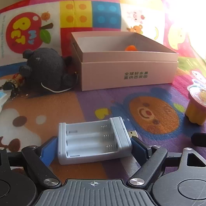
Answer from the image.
I'd like the distance from the camera to the woven cartoon-print play mat at 151,96.

242 mm.

Depth of the open pink cardboard box at 124,69 from the viewer?

236 mm.

Which is further into the scene, the pale grey plastic battery charger at 93,141 or the dark fuzzy plush toy at 48,69?

The dark fuzzy plush toy.

In the real world, how long is the pale grey plastic battery charger at 93,141?

70 mm.

